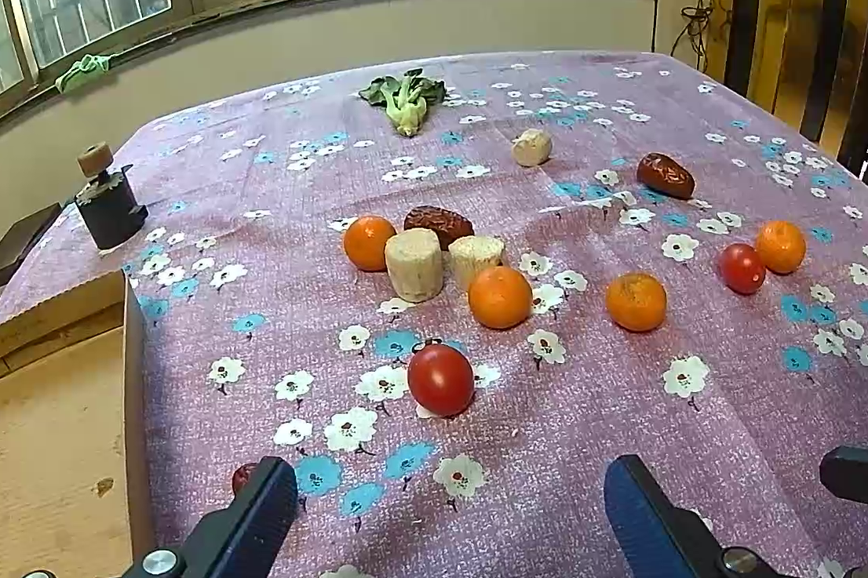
1. Compared to 5 cm, is the cherry tomato located at (x=440, y=376) wider?
No
2. Do you think the cardboard tray located at (x=70, y=444) or the green leafy vegetable located at (x=405, y=97) is closer to the camera?
The cardboard tray
